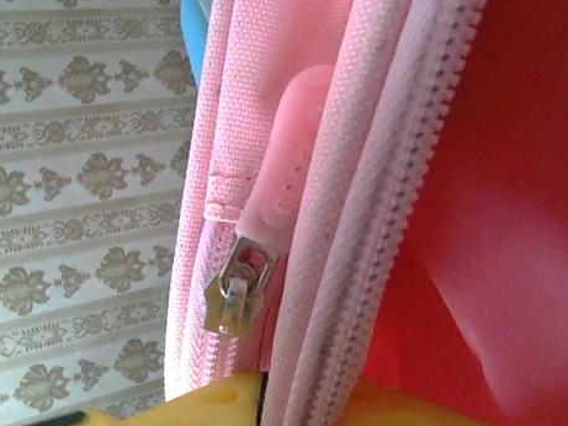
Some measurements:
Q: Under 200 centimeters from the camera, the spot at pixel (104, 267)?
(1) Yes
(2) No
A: 1
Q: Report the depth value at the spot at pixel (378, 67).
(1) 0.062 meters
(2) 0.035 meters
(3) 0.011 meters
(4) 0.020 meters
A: 1
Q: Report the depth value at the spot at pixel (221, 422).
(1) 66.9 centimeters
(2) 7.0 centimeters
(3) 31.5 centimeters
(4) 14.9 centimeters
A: 2
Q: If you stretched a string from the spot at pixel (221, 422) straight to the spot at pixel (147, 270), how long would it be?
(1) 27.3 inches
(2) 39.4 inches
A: 1
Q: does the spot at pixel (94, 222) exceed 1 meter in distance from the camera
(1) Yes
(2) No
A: 2
